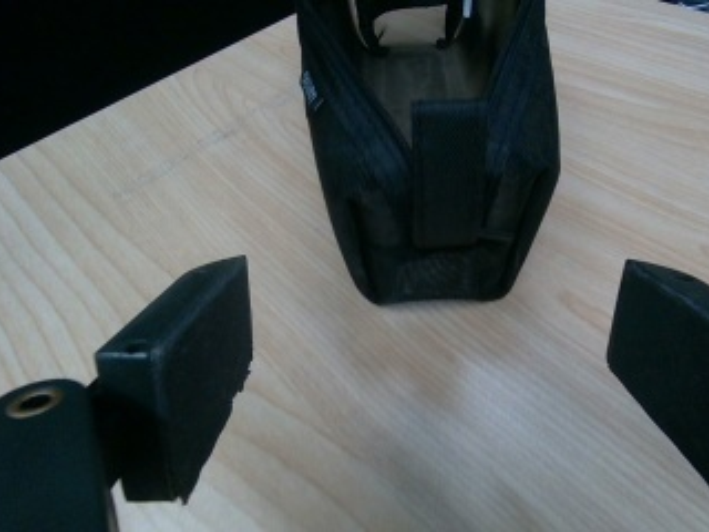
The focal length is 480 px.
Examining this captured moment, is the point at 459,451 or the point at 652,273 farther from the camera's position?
the point at 459,451

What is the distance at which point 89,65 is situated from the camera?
1.205 ft

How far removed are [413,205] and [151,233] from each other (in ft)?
0.442

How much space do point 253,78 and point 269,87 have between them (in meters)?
0.015

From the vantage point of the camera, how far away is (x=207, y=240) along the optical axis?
21.2cm

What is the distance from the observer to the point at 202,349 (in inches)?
3.09

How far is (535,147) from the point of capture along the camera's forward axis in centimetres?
13.5

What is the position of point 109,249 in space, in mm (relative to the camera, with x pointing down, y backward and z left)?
(-7, -215, 106)

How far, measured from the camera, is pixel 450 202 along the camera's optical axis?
0.134 m

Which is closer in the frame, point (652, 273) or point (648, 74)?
point (652, 273)

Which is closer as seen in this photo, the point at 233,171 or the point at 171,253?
the point at 171,253

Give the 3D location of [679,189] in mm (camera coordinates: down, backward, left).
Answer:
(-33, -201, -142)

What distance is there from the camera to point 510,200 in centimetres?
14.0

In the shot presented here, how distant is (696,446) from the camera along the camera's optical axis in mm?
73

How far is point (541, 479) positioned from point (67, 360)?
6.61 inches

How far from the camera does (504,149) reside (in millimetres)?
132

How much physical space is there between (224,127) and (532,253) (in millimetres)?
175

